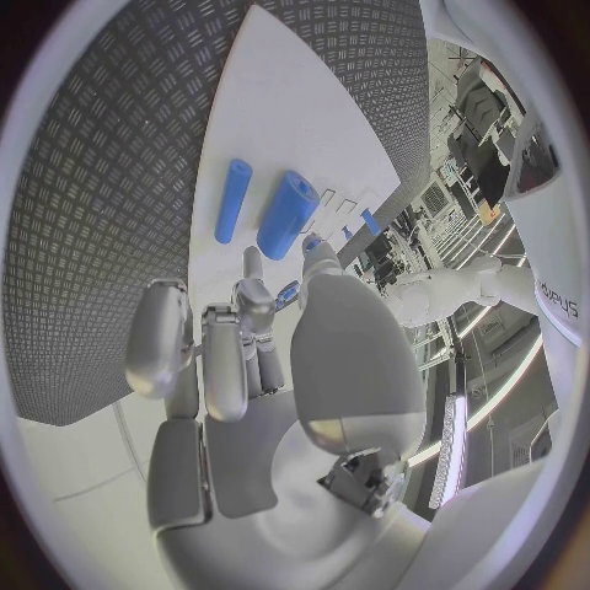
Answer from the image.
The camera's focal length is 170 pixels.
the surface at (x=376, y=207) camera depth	12.1 inches
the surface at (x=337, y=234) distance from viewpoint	11.2 inches
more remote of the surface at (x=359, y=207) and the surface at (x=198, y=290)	the surface at (x=359, y=207)
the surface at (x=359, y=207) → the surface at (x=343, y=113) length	6.7 inches
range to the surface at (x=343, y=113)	3.9 inches
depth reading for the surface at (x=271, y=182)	4.8 inches
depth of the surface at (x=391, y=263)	62.7 inches
